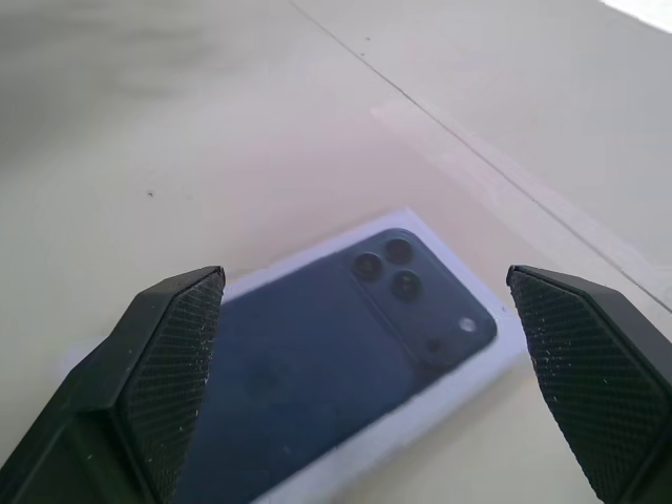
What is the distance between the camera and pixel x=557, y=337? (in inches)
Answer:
3.2 inches
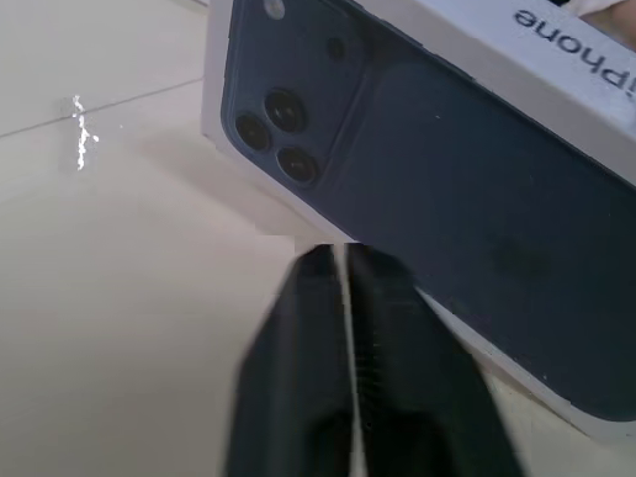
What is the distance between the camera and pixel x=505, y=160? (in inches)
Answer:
4.9 inches
